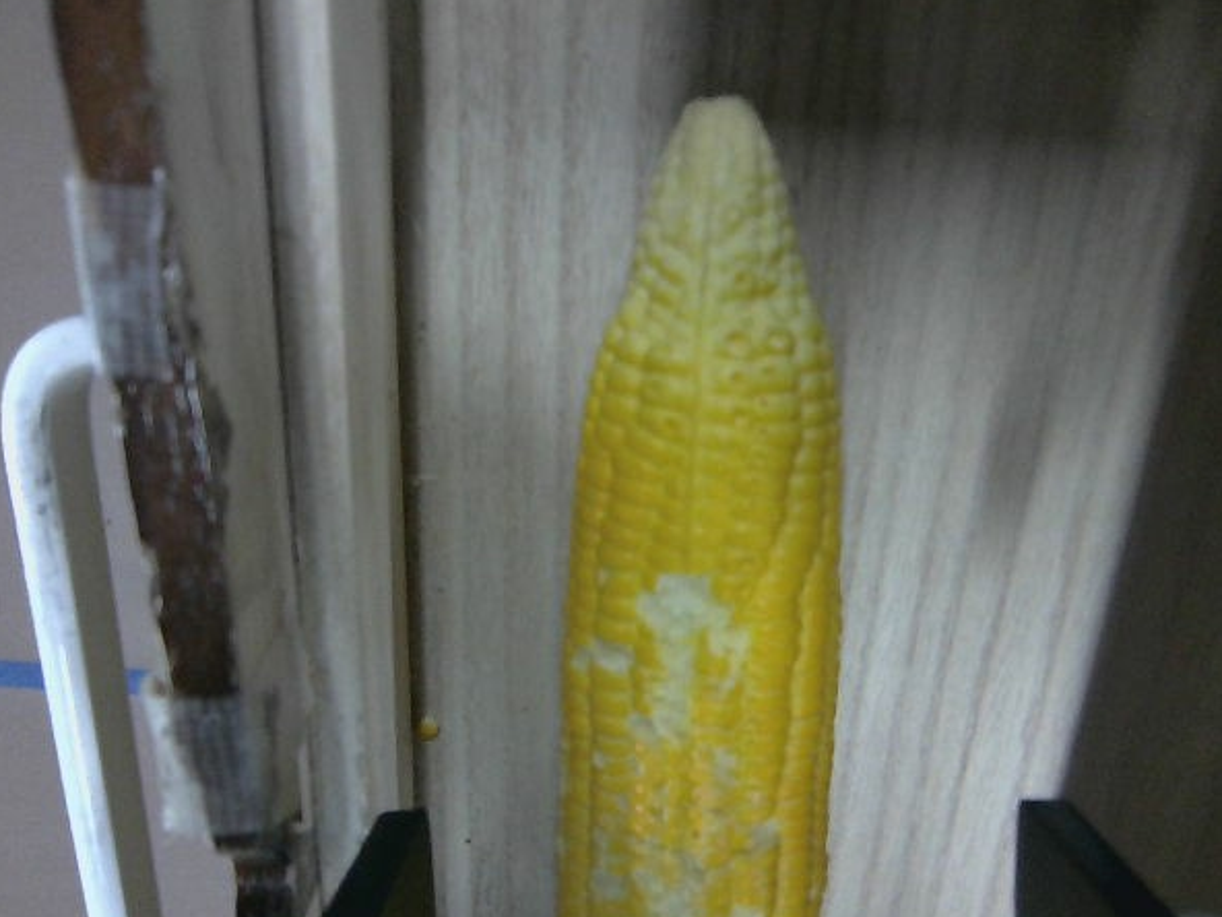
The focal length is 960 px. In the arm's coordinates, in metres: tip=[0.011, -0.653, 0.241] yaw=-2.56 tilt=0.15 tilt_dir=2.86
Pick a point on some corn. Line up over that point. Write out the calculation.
Corn: pixel (702, 593)
Where the gripper would land: (715, 826)
Error right in the picture ≈ -0.002 m
Error up in the picture ≈ 0.041 m
Picture right, in the arm's axes = (cos(yaw), sin(yaw)) = (cos(-2.56), sin(-2.56)) = (-0.836, -0.549)
Picture up, in the arm's axes = (-sin(yaw), cos(yaw)) = (0.549, -0.836)
Move = error right * picture right + error up * picture up = -0.002 * (-0.836, -0.549) + 0.041 * (0.549, -0.836) = (0.024, -0.033) m
Target = tip + move = (0.011, -0.653) + (0.024, -0.033) = (0.035, -0.686) m
Length of the move = sqrt(0.024^2 + (-0.033)^2) = 0.041 m
Lined up to begin with (within 0.02 m)? 0.041 >= 0.02, so no
